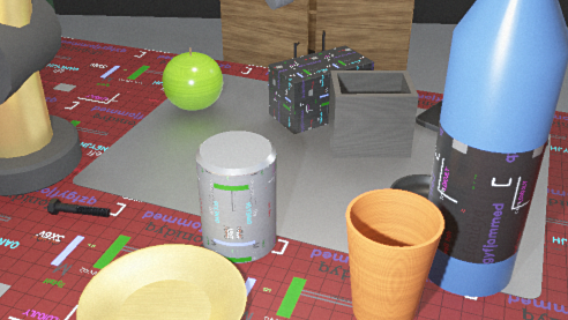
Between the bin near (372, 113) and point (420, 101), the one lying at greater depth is point (420, 101).
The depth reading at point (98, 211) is 0.664 m.
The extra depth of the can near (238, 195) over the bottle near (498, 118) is 0.087 m.
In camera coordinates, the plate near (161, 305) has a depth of 0.561 m.
